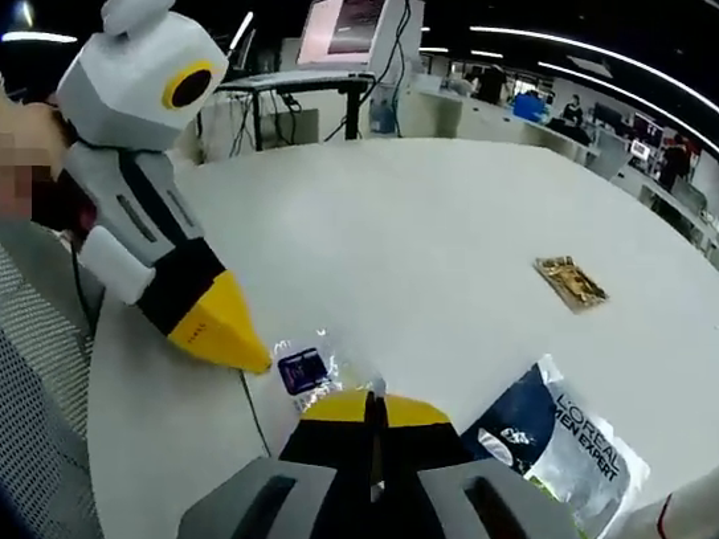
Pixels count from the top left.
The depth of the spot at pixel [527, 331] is 15.7 centimetres.
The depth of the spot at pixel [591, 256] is 23.7 centimetres.
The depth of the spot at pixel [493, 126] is 212.3 centimetres.
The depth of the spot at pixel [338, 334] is 15.4 centimetres.
